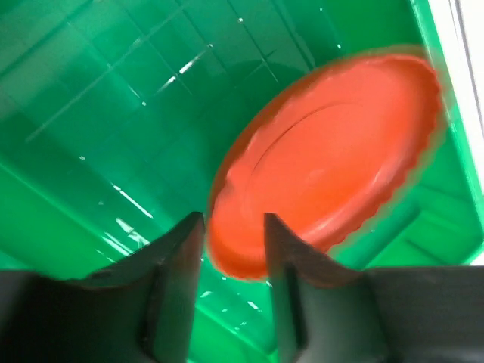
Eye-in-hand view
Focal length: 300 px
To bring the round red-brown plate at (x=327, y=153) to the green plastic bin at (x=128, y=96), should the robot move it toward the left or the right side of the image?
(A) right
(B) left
(B)
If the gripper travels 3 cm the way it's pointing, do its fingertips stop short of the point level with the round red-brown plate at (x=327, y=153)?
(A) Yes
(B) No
(A)
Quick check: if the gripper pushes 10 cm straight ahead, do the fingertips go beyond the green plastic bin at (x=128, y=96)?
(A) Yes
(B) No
(A)
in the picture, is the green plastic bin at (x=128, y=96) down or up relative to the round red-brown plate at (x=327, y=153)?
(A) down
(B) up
(B)
